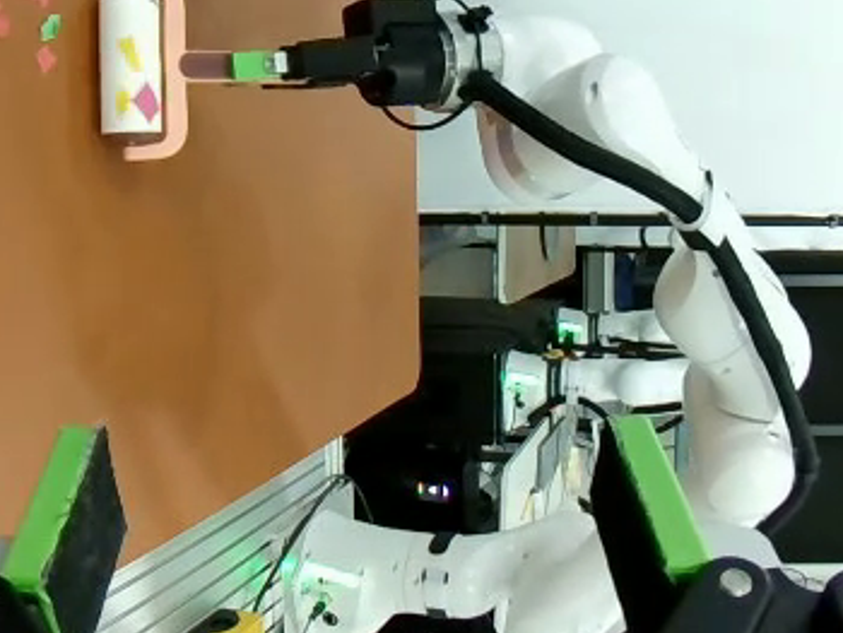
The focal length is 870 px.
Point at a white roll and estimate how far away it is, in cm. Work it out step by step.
Pixel: (131, 13)
Endpoints: (99, 63), (162, 63)
Apparent size = 162 - 99 = 63 px
Real size ~ 4.4 cm
Depth = focal length * real size / apparent size = 870 * 4.4 / 63 = 60.8 cm
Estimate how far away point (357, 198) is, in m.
1.056
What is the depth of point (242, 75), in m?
0.626
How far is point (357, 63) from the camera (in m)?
0.654
